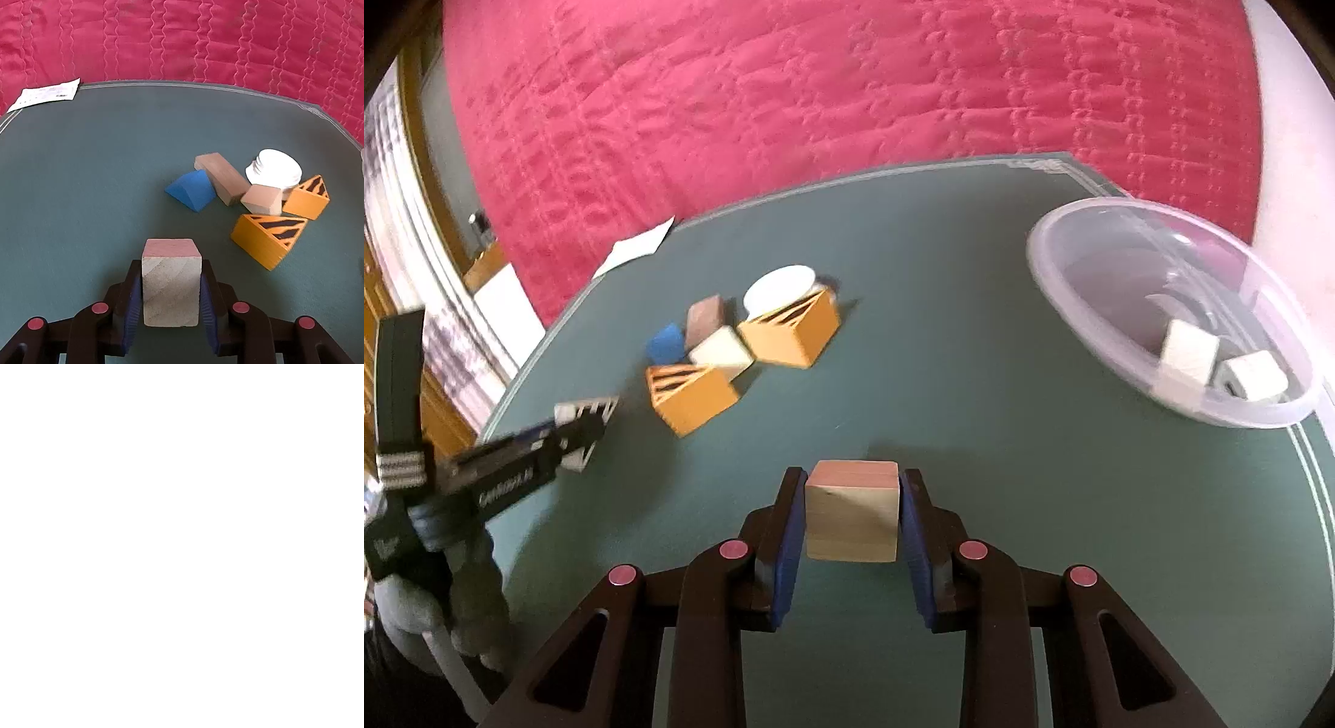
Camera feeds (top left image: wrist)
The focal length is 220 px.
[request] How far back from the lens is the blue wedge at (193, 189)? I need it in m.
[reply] 0.182 metres.
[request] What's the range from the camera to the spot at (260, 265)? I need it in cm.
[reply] 15.0 centimetres.
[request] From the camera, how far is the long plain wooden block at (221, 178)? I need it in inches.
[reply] 7.8 inches.
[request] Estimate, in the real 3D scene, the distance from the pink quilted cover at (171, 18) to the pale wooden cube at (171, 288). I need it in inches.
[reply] 19.5 inches.
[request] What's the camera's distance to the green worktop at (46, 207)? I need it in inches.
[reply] 6.6 inches.
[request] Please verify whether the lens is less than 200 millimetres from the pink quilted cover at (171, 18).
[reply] No.
